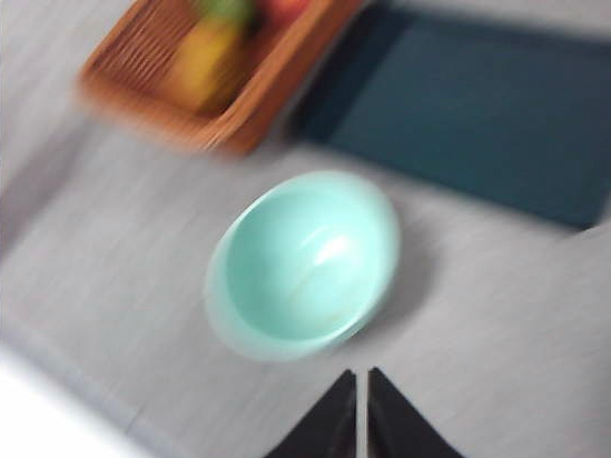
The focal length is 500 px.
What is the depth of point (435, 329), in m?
0.34
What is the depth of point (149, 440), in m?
0.36
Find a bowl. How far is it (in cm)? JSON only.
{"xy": [303, 265], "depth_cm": 37.9}
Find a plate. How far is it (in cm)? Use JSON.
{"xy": [484, 111], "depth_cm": 39.7}
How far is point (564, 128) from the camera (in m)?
0.37
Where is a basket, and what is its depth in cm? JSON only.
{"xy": [257, 109], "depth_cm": 41.2}
